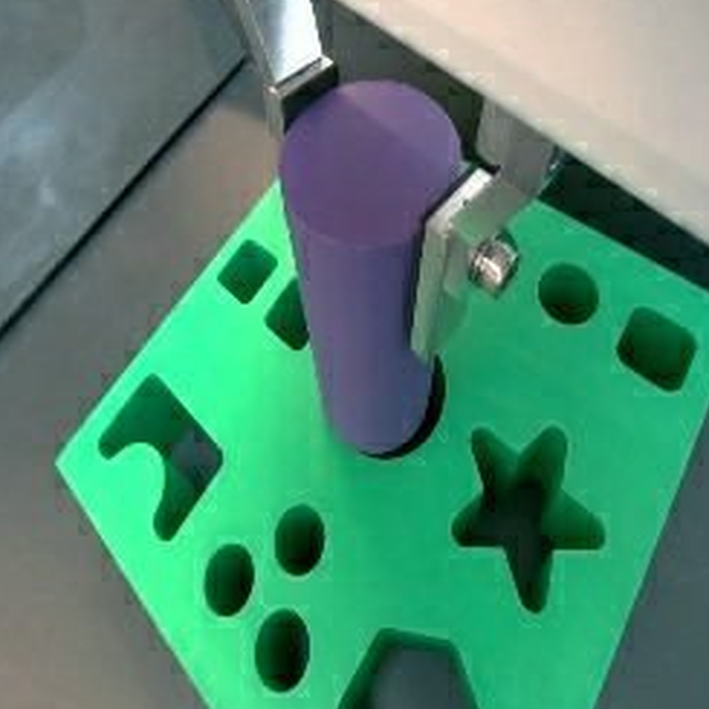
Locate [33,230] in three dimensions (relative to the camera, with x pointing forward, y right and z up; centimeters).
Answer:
(33.6, -24.4, 7.1)

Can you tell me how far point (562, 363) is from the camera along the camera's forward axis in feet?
0.656

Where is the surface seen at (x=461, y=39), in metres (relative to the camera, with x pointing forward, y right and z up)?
(0.078, 0.019, 0.041)

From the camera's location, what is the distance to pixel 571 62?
0.067 metres

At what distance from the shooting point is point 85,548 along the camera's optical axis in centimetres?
25.7

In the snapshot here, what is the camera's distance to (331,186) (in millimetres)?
118

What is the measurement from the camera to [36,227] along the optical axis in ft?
1.104

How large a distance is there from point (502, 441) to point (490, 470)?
0.091ft

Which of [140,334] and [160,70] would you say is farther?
[160,70]

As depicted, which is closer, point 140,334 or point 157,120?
point 140,334

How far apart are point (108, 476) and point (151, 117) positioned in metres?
0.256

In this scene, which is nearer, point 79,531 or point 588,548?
point 588,548

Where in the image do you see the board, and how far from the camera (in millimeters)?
[638, 531], 170 millimeters

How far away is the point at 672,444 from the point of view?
0.180 m

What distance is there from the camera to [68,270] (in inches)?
13.57

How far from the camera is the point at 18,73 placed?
335mm

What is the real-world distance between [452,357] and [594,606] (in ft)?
0.299

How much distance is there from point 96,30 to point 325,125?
0.339m
